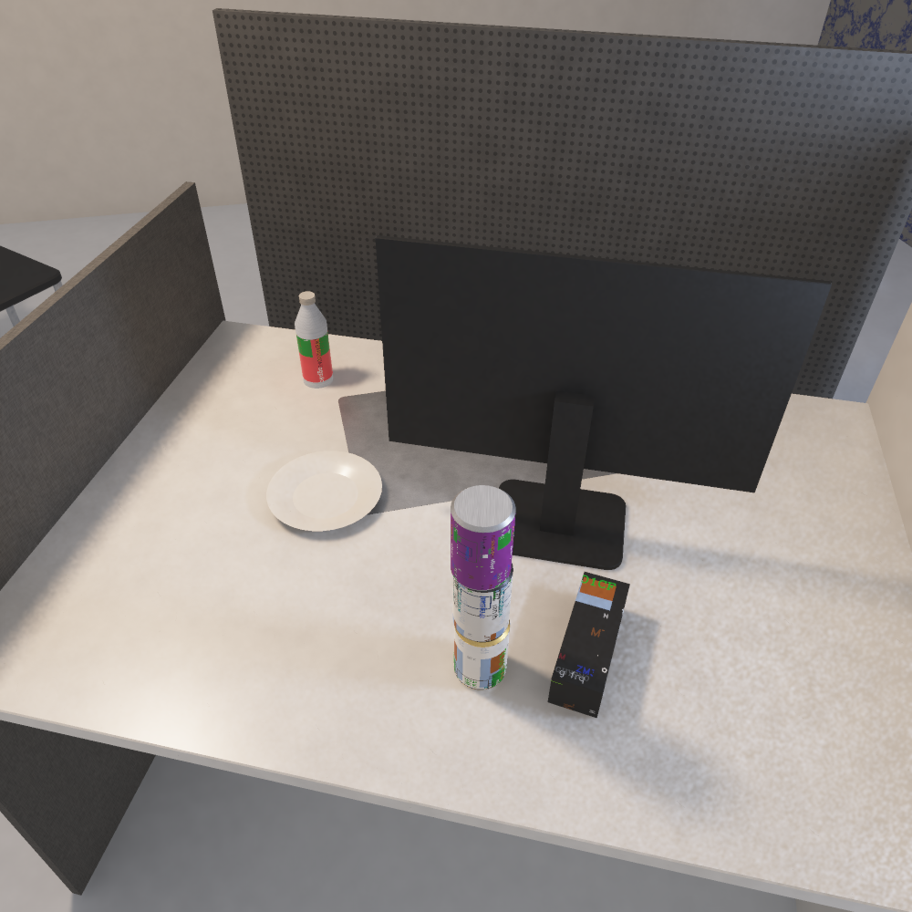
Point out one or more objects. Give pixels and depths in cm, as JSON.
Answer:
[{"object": "bottle", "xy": [313, 343], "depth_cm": 151.0}, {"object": "box", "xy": [588, 645], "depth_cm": 105.2}]

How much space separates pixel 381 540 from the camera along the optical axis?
1275 millimetres

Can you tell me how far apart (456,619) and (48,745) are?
866 mm

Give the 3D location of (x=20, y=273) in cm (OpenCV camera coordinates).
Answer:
(-139.3, -58.5, 247.9)

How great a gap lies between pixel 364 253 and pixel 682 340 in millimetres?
1047

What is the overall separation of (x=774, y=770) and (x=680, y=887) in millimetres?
743

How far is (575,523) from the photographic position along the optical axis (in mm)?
1293

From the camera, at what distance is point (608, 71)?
4.892 ft

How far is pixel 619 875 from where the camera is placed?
1.579 meters

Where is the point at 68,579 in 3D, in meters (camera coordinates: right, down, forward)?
(-0.605, 0.193, 1.210)

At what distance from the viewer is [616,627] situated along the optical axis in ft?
3.522

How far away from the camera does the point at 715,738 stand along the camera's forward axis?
102.0 centimetres

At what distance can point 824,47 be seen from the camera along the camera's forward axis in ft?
4.574

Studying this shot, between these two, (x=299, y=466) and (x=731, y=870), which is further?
(x=299, y=466)

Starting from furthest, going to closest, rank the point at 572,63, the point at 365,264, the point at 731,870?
1. the point at 365,264
2. the point at 572,63
3. the point at 731,870

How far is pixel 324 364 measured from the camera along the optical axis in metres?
1.552

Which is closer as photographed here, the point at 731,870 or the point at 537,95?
the point at 731,870

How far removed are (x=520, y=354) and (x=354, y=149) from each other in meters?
0.868
